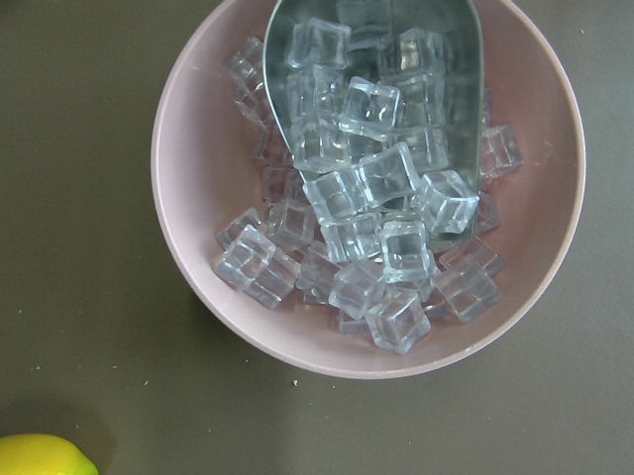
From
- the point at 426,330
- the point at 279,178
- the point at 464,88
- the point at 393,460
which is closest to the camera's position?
the point at 464,88

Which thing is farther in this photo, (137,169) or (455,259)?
(137,169)

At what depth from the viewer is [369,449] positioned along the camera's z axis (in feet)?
0.996

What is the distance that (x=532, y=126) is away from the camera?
0.240 meters

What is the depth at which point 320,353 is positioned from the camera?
22.5 cm

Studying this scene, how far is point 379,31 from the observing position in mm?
225

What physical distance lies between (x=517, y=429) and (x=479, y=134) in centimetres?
20.7

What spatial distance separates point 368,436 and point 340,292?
0.128 meters

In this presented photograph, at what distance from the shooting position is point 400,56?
221 millimetres

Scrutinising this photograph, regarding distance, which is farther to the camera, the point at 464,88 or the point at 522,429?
the point at 522,429

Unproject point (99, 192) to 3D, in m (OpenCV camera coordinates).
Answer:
(-0.149, -0.030, 0.312)

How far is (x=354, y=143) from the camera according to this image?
0.719 feet

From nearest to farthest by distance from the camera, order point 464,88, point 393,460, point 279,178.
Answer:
point 464,88, point 279,178, point 393,460

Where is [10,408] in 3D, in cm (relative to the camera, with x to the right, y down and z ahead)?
(-20.7, 11.6, 30.6)

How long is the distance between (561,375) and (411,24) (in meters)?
0.243

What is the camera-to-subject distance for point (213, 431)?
30.5 centimetres

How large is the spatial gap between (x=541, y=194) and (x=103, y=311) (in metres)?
0.280

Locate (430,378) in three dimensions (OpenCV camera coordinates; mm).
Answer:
(75, 95, 306)

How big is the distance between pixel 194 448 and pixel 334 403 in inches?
3.85

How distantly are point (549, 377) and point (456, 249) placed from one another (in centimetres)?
13.2

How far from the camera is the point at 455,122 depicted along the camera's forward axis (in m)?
0.222

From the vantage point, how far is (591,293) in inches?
12.08

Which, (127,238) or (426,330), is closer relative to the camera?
(426,330)
